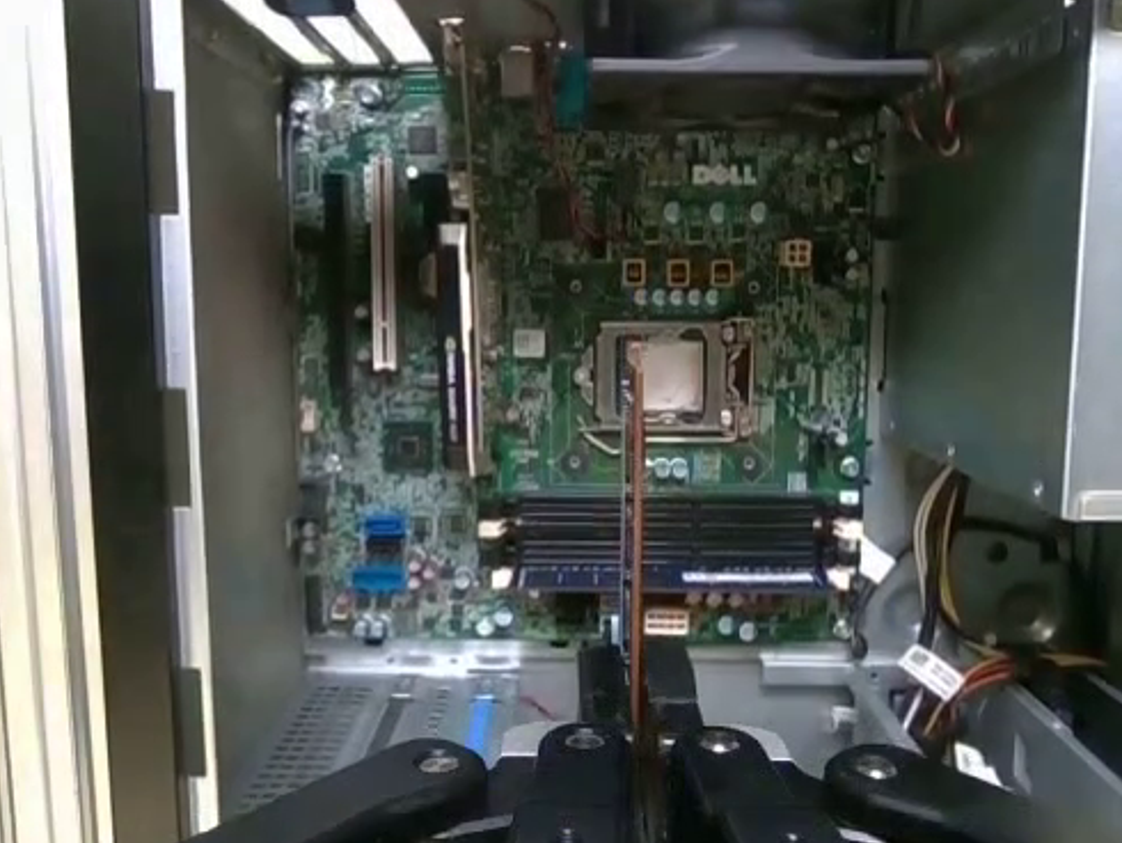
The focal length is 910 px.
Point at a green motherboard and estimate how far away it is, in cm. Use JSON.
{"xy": [710, 248], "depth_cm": 38.0}
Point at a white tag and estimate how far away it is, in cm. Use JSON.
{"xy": [935, 676], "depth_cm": 37.4}
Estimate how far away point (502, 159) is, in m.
0.378
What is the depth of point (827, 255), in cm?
37.9
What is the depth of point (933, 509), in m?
0.388
